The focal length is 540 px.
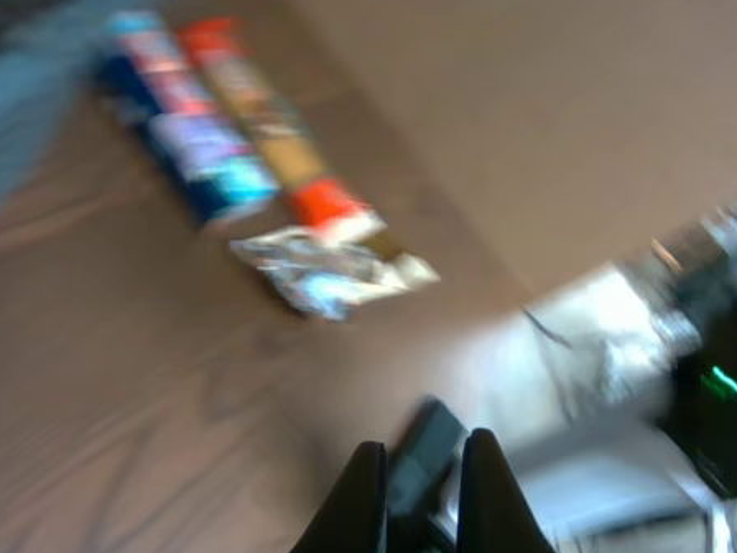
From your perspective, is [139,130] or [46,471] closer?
[46,471]

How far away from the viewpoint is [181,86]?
0.565 metres

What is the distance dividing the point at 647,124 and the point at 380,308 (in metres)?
0.442

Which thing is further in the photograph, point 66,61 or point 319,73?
point 319,73

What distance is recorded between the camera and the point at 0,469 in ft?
1.270

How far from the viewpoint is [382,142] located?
0.861 m

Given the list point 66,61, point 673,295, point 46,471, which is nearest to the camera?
point 66,61

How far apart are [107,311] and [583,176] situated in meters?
0.656

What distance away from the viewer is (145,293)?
51.0cm

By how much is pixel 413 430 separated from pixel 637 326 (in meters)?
2.829

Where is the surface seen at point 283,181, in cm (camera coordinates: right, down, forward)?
(-10.2, -11.5, 65.7)

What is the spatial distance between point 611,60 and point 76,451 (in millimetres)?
746

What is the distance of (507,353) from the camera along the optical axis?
82.0cm

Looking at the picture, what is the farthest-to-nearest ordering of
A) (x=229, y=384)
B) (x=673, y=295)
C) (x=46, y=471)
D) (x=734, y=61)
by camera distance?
(x=673, y=295), (x=734, y=61), (x=229, y=384), (x=46, y=471)

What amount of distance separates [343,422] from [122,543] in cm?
23.8

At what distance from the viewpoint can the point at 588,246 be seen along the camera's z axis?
83.5 cm

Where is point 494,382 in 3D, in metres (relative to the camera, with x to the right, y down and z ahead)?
(0.184, 0.154, 0.769)

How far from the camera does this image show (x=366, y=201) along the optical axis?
77.1 centimetres

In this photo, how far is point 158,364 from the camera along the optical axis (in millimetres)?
487

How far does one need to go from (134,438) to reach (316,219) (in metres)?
0.329

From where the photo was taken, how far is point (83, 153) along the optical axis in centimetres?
53.4

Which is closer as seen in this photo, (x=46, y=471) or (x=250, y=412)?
(x=46, y=471)

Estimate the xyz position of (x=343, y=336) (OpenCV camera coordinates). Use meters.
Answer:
(-0.029, 0.071, 0.634)
